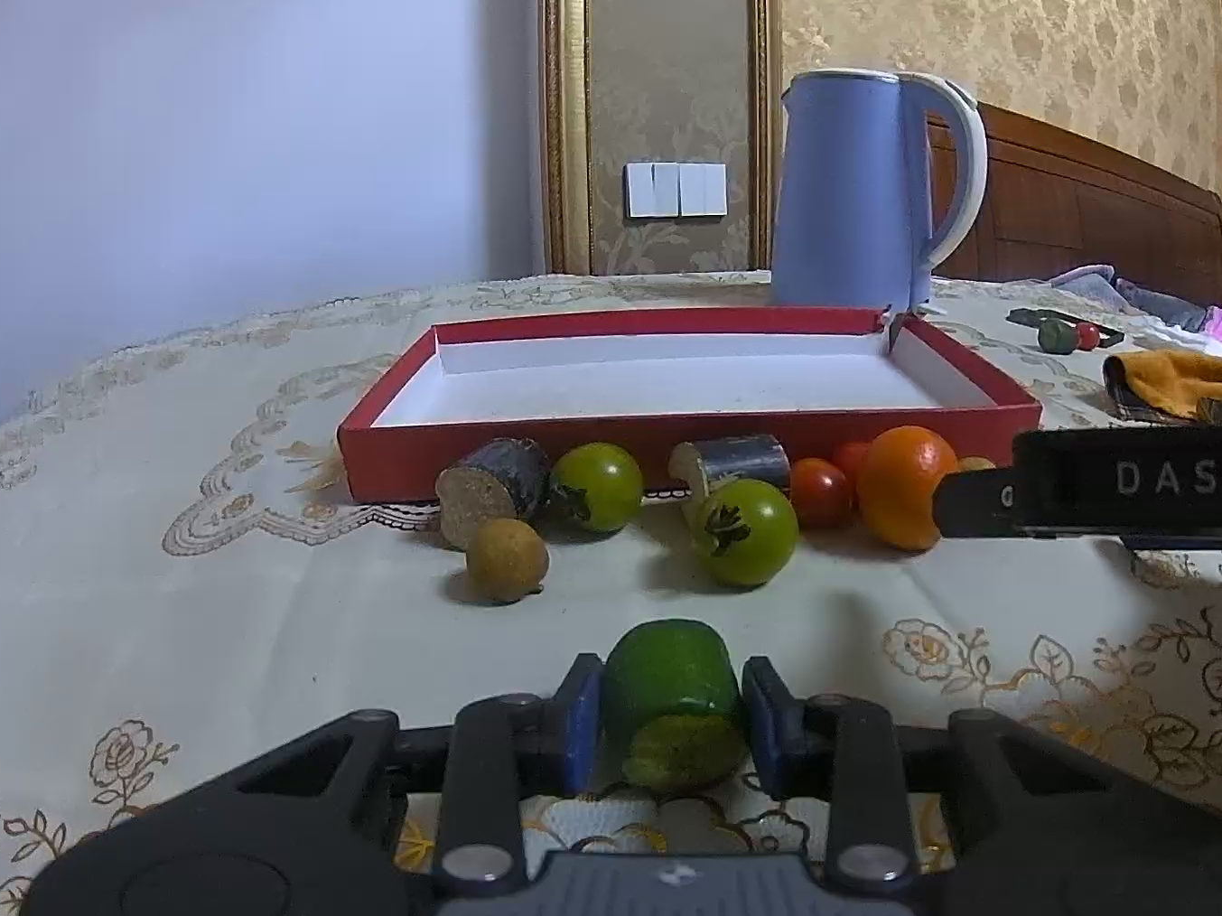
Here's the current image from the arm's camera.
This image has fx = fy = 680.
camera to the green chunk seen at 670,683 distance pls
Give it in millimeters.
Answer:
About 128 millimeters
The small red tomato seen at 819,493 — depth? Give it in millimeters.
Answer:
About 239 millimeters
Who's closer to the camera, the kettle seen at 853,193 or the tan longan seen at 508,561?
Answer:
The tan longan
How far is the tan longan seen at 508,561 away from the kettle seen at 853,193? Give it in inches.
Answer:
About 17.9 inches
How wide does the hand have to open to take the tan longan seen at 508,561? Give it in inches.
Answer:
About 1.0 inches
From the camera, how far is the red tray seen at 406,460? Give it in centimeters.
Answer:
About 25.6 centimeters
